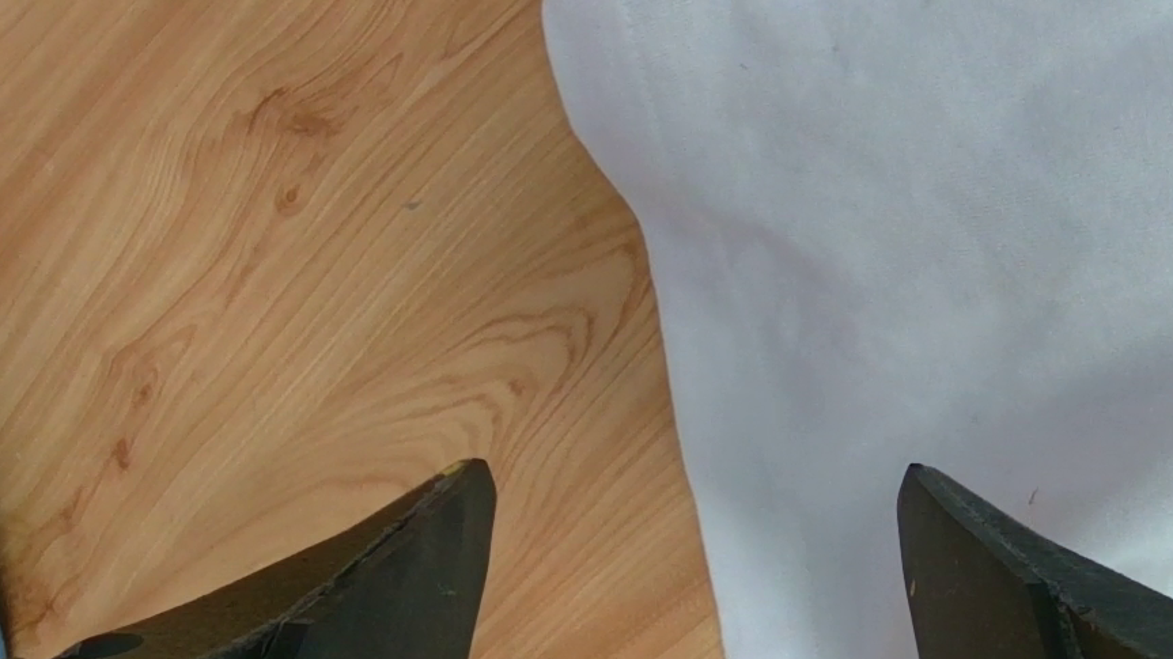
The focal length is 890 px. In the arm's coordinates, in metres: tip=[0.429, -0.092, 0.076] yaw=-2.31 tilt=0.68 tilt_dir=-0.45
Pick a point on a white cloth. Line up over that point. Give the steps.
White cloth: at (1077, 150)
Where the gripper would land: (758, 400)
Gap right in the image ≈ 0.057 m
Gap up in the image ≈ 0.058 m
Image right, in the arm's axes = (cos(yaw), sin(yaw)) = (cos(-2.31), sin(-2.31)) = (-0.674, -0.739)
Image up, in the arm's axes = (-sin(yaw), cos(yaw)) = (0.739, -0.674)
Move = gap right × image right + gap up × image up = 0.057 × (-0.674, -0.739) + 0.058 × (0.739, -0.674) = (0.004, -0.081) m
Goal = tip + move = (0.429, -0.092) + (0.004, -0.081) = (0.433, -0.173) m
Length of the move = √(0.004² + (-0.081)²) = 0.081 m
Lined up already (within 0.02 m)? 0.081 ≥ 0.02, so no
